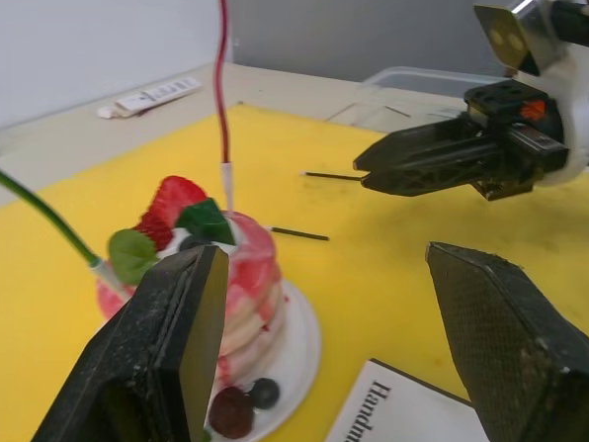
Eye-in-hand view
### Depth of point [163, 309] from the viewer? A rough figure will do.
0.06 meters

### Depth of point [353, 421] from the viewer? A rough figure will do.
0.17 meters

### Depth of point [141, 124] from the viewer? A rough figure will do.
0.56 meters

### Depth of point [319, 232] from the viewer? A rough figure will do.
0.30 meters

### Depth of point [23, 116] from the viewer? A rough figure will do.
0.58 meters

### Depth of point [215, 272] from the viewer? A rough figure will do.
0.08 meters

